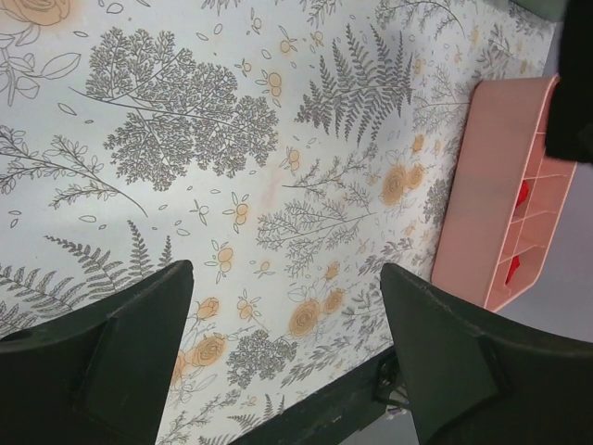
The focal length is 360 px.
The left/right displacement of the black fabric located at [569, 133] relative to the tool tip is 7 in to the right.
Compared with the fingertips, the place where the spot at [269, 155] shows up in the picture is higher.
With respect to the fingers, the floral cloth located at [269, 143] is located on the left.
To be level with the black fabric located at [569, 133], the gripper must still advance 5 in.
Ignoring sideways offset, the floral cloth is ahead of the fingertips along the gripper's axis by 5 in.
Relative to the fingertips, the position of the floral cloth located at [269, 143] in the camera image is higher.
